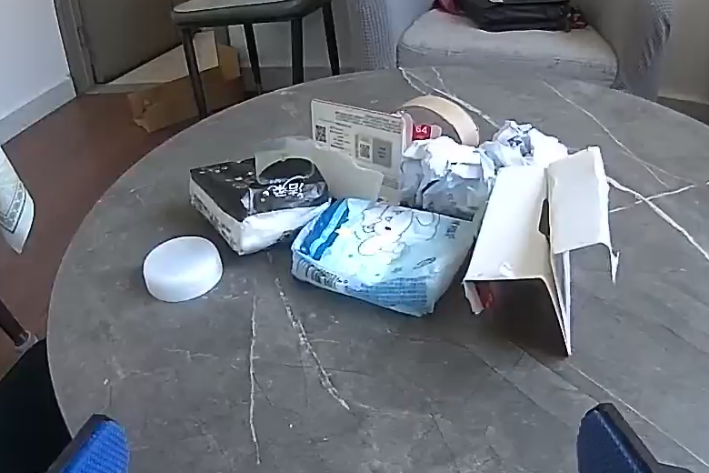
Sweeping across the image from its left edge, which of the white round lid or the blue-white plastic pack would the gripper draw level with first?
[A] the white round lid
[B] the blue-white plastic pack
A
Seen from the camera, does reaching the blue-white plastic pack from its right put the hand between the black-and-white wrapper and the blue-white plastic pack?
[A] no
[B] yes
A
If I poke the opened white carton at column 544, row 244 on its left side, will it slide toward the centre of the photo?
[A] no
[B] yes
A
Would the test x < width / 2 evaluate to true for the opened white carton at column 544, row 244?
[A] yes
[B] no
B
